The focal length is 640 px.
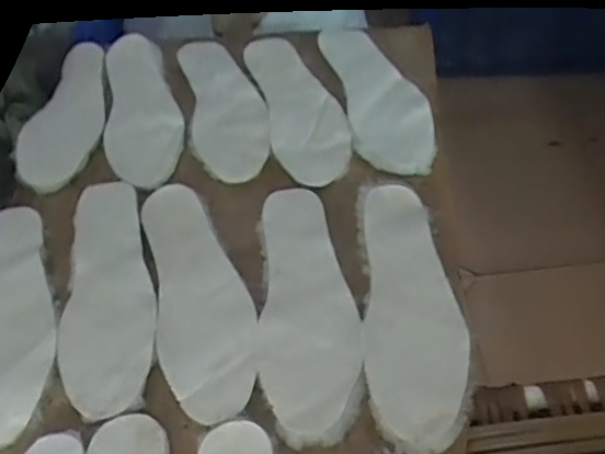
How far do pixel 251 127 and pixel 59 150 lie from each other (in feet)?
0.713

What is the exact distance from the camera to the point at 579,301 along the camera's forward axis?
126.3 cm

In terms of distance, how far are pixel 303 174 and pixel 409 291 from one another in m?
0.181

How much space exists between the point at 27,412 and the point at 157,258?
0.578 ft

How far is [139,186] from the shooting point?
68.3 centimetres

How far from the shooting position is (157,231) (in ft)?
2.088

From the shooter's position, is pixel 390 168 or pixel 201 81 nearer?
pixel 390 168

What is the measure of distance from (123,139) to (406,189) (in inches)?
12.57

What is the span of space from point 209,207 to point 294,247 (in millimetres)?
109

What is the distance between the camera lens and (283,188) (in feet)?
2.190

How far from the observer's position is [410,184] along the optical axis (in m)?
0.648

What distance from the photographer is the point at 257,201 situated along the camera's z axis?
2.181 feet

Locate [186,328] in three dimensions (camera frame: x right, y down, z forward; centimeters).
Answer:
(-10.3, 9.0, 56.7)

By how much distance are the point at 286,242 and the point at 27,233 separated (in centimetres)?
26.4

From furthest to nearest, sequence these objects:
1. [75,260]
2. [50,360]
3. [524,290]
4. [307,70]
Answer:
[524,290] → [307,70] → [75,260] → [50,360]

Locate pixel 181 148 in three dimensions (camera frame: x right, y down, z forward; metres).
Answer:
(-0.134, -0.087, 0.703)

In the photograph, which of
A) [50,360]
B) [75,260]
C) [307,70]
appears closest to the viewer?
[50,360]

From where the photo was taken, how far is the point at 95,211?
65.0 cm

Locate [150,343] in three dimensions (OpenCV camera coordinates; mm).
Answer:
(-134, 103, 563)

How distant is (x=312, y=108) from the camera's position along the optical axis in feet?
2.341

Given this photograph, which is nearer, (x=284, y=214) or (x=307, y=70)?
(x=284, y=214)

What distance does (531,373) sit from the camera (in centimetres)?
137.4
